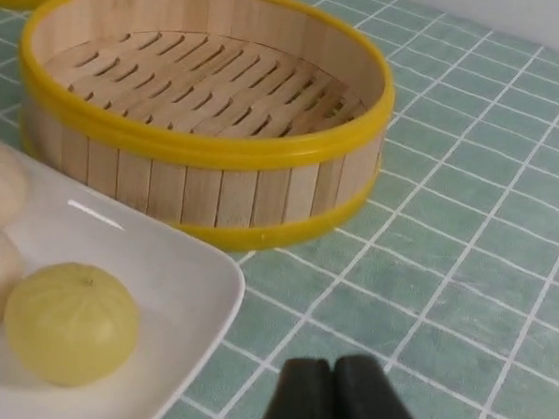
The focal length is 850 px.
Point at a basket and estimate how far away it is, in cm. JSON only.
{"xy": [208, 93], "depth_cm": 55.2}
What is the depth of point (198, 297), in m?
0.404
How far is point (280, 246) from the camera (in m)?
0.473
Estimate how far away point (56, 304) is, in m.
0.343
